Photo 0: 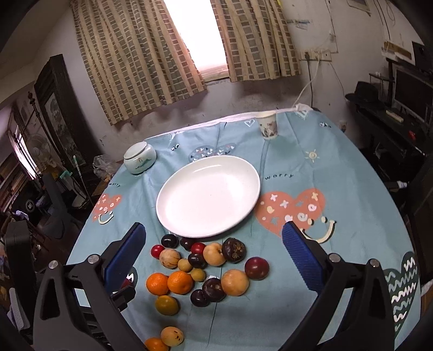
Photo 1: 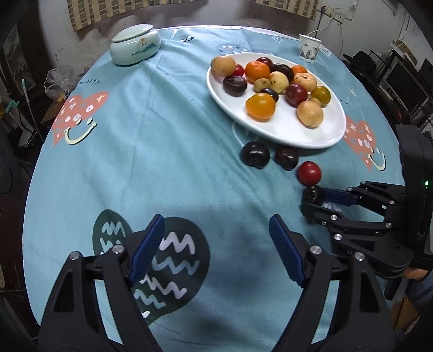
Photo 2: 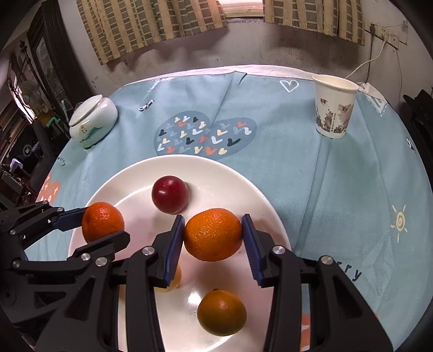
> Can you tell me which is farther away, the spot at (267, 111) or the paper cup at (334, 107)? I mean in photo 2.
The spot at (267, 111)
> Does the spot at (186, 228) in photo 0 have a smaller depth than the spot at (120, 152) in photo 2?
No
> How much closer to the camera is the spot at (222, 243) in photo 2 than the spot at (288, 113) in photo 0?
49.2 cm
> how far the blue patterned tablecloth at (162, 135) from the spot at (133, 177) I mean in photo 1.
Approximately 7.0 cm
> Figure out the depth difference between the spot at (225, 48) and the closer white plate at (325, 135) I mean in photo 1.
Approximately 12.6 cm
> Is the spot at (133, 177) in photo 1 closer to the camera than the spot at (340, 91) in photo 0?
Yes
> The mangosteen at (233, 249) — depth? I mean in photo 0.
Approximately 25.9 cm
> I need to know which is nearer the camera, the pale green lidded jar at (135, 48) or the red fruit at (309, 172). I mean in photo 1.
The red fruit
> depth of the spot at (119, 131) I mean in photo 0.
Approximately 134.2 cm
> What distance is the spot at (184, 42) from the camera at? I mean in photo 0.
Approximately 84.0 cm
